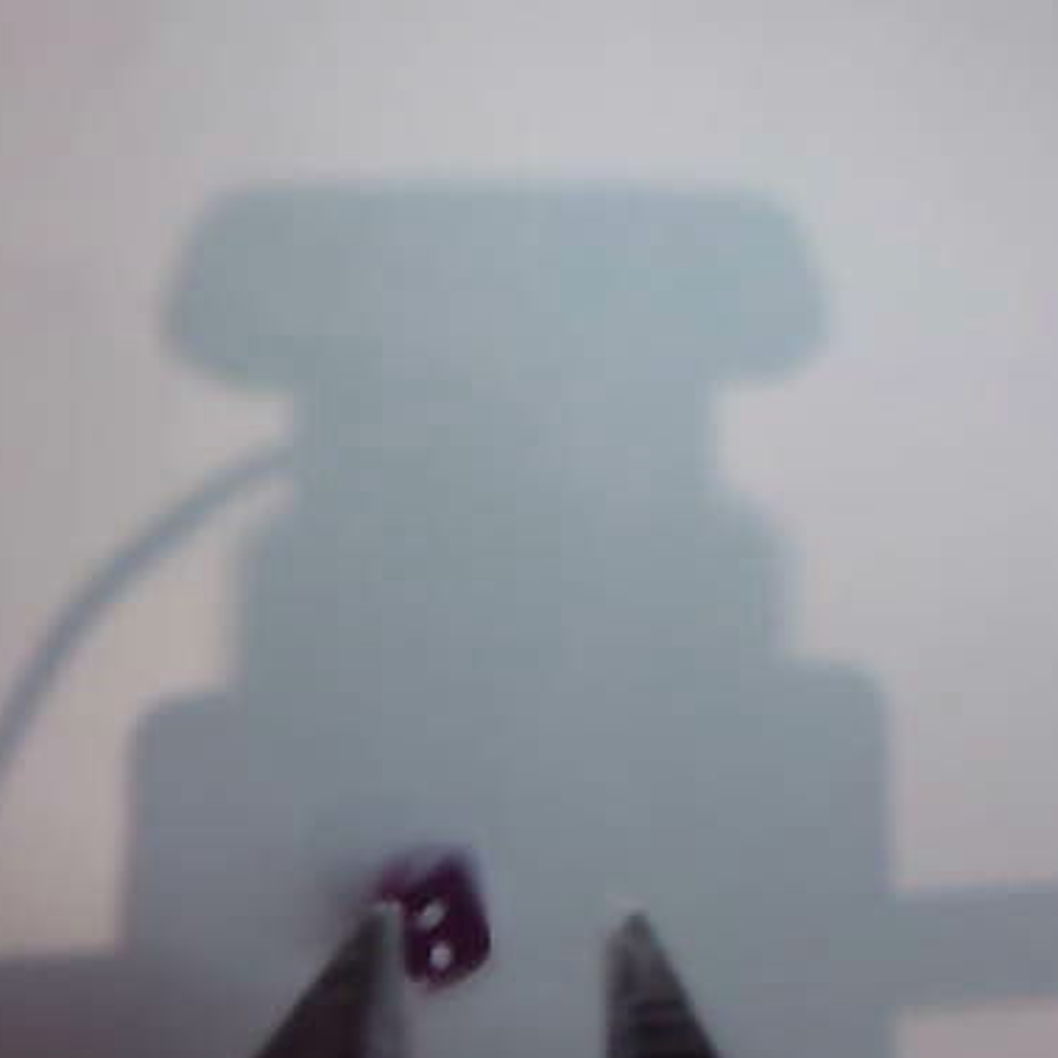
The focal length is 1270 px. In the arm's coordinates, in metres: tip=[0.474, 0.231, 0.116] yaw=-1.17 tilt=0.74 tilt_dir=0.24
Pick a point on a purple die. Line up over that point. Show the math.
Purple die: pixel (439, 925)
Spot straight below the gripper: (476, 801)
Gap right in the image ≈ -0.004 m
Gap up in the image ≈ -0.012 m
Image right, in the arm's axes = (cos(yaw), sin(yaw)) = (cos(-1.17), sin(-1.17)) = (0.390, -0.921)
Image up, in the arm's axes = (-sin(yaw), cos(yaw)) = (0.921, 0.390)
Move = gap right × image right + gap up × image up = -0.004 × (0.390, -0.921) + (-0.012) × (0.921, 0.390) = (-0.013, -0.001) m
Goal = tip + move = (0.474, 0.231) + (-0.013, -0.001) = (0.461, 0.230) m
Length of the move = √((-0.013)² + (-0.001)²) = 0.013 m
Lined up to begin with (within 0.02 m)? 0.013 < 0.02, so yes
